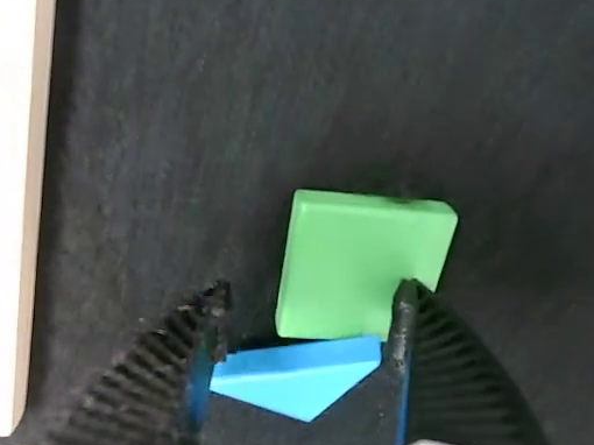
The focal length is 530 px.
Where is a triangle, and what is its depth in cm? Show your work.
Location: (296, 375)
Edges: (215, 393), (367, 375)
Apparent size = √((367 - 215)² + (393 - 375)²) = 153 px
Real size ≈ 3.8 cm
Depth = focal length × real size / apparent size = 530 × 3.8 / 153 = 13.2 cm
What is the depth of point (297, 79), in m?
0.11
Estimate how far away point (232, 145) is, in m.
0.11
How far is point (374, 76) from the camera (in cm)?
10.5
